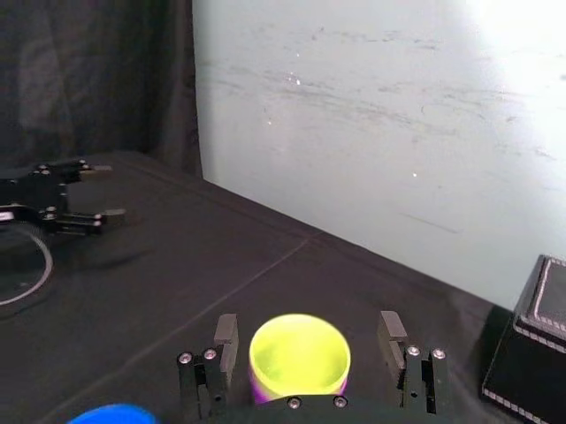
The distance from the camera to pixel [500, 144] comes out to 580 millimetres.
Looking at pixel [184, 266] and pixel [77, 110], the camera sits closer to pixel [184, 266].
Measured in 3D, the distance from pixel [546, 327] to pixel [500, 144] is 423 millimetres.
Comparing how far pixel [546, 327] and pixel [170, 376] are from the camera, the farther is pixel [170, 376].
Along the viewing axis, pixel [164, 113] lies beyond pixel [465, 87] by 320 millimetres.
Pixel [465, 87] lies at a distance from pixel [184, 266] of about 540 millimetres.
